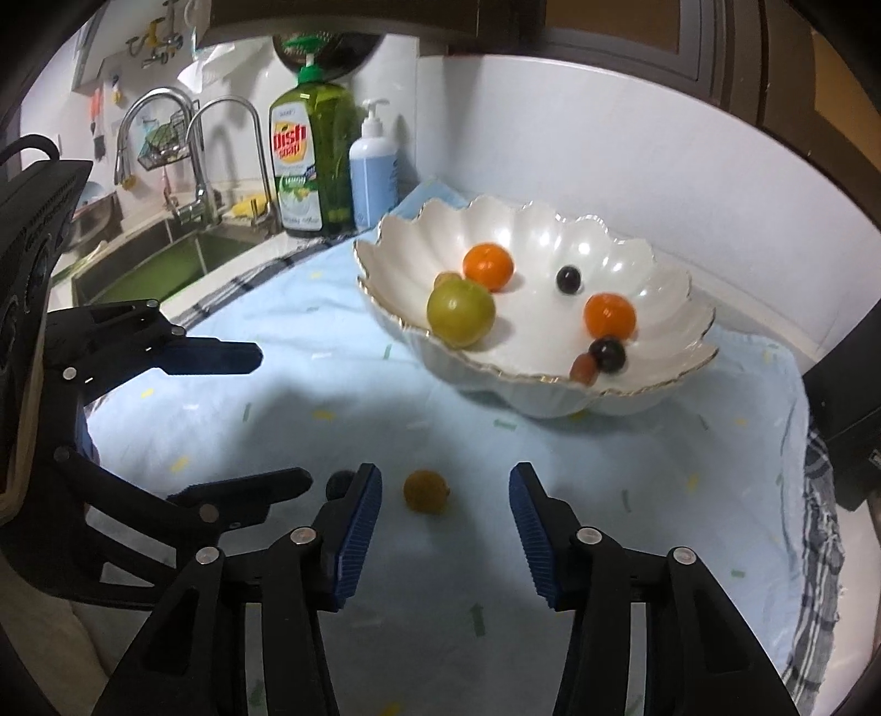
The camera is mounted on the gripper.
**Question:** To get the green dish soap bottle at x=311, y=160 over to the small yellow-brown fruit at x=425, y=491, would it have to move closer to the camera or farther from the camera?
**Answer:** Closer

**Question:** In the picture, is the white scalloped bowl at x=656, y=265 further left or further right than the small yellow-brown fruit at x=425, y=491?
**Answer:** Right

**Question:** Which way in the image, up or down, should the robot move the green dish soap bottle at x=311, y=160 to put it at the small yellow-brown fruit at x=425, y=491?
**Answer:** Down

